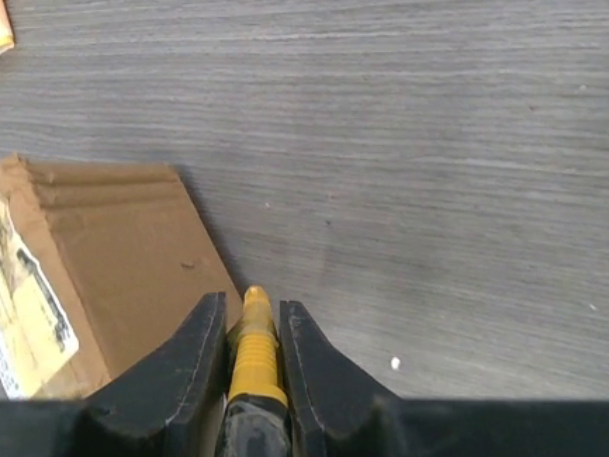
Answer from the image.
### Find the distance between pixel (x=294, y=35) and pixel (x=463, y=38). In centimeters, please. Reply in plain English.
That's roughly 7.7 cm.

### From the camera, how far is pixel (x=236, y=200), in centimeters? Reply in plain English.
I'd estimate 27.8 cm.

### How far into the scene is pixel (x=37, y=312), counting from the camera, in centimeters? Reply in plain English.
About 21.1 cm from the camera.

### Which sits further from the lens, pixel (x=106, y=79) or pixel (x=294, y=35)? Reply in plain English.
Looks like pixel (x=106, y=79).

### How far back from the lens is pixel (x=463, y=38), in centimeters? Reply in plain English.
About 22.8 cm.

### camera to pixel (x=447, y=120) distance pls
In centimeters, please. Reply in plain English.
Roughly 23.2 cm.

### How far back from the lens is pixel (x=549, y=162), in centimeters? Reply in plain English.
About 21.7 cm.

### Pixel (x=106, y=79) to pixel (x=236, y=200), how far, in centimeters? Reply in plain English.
Somewhere around 11.3 cm.

